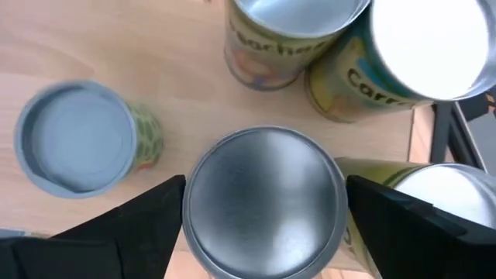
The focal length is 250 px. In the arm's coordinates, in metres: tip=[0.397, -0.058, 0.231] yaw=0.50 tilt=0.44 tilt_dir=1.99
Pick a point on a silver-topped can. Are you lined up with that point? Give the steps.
Silver-topped can: at (263, 202)
Going straight down, the gripper lands at: (269, 184)
Gap right in the picture ≈ -0.003 m
Gap up in the picture ≈ -0.006 m
Picture right, in the arm's axes = (cos(yaw), sin(yaw)) = (cos(0.50), sin(0.50)) = (0.878, 0.479)
Picture up, in the arm's axes = (-sin(yaw), cos(yaw)) = (-0.479, 0.878)
Move = gap right × picture right + gap up × picture up = -0.003 × (0.878, 0.479) + (-0.006) × (-0.479, 0.878) = (0.000, -0.007) m
Target = tip + move = (0.397, -0.058) + (0.000, -0.007) = (0.397, -0.065) m
Length of the move = √(0.000² + (-0.007)²) = 0.007 m
Lined up (within 0.02 m)? 0.007 < 0.02, so yes
